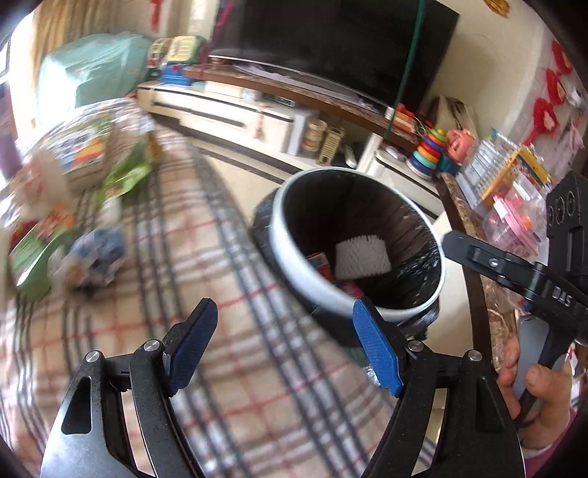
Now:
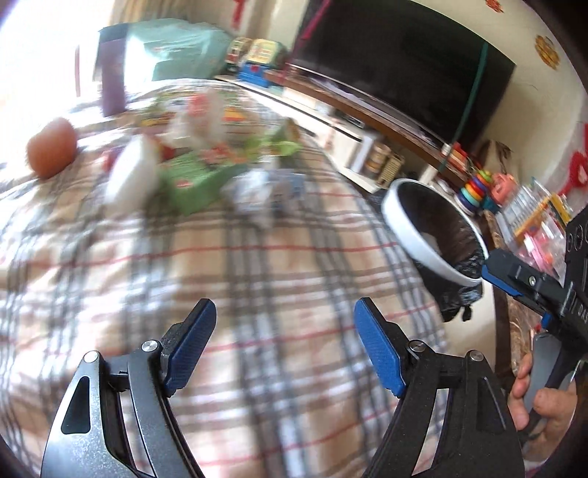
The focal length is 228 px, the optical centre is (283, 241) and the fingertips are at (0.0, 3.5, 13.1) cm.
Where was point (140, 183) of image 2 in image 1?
out of view
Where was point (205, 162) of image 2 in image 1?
[41, 238]
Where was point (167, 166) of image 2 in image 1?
[13, 256]
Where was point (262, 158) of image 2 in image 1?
[107, 202]
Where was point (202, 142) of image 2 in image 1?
[45, 208]
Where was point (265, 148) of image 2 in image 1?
[110, 188]
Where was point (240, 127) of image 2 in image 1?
[90, 167]
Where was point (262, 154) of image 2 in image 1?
[107, 197]
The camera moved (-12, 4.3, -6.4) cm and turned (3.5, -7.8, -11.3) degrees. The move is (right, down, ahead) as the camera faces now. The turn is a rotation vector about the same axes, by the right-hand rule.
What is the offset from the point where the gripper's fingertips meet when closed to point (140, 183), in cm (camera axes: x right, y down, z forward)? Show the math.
In image 1: out of view, so can't triangulate
Estimated depth ≈ 15.0 cm
Right of the camera ≈ -11.3 cm
Down from the camera ≈ -4.7 cm
From the fingertips = (right, down, depth) − fingertips = (-11.3, -4.7, 15.0) − (0.0, 3.5, 13.1) = (-11.3, -8.2, 1.9) cm
Between the fingers? no
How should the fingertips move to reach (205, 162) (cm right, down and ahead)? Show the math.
In image 1: (41, 238)
Lens distortion: too large to triangulate
Estimated depth ≈ 20.8 cm
Right of the camera ≈ -7.8 cm
Down from the camera ≈ -7.9 cm
From the fingertips = (right, down, depth) − fingertips = (-7.8, -7.9, 20.8) − (0.0, 3.5, 13.1) = (-7.8, -11.4, 7.7) cm
Between the fingers? no
